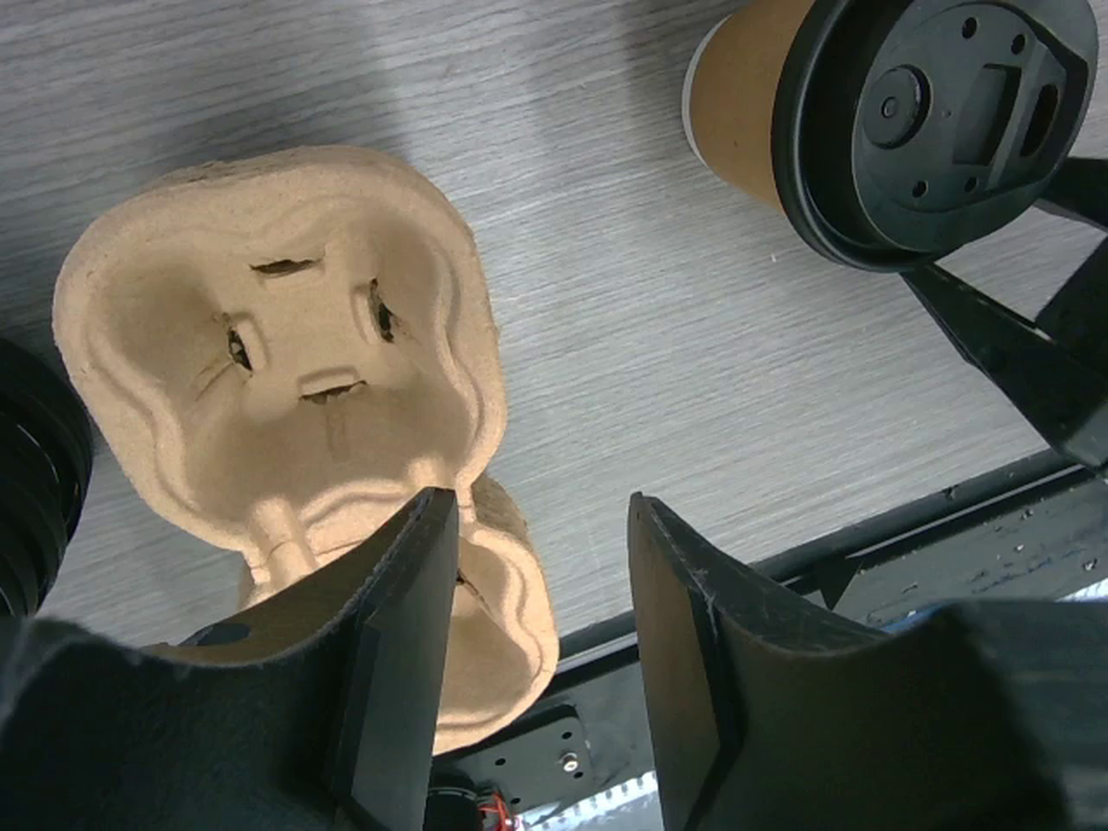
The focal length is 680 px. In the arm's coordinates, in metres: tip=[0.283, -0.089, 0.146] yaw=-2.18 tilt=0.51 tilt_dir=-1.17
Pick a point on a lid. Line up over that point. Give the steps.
Lid: pixel (928, 116)
Spot straight below the gripper: (487, 402)
Gap right in the image ≈ 0.110 m
Gap up in the image ≈ 0.077 m
Image right, in the arm's axes = (cos(yaw), sin(yaw)) = (cos(-2.18), sin(-2.18)) = (-0.572, -0.820)
Image up, in the arm's axes = (-sin(yaw), cos(yaw)) = (0.820, -0.572)
Move = gap right × image right + gap up × image up = 0.110 × (-0.572, -0.820) + 0.077 × (0.820, -0.572) = (0.000, -0.134) m
Goal = tip + move = (0.283, -0.089) + (0.000, -0.134) = (0.283, -0.223) m
Length of the move = √(0.000² + (-0.134)²) = 0.134 m
Lined up before moving (within 0.02 m)? 0.134 ≥ 0.02, so no
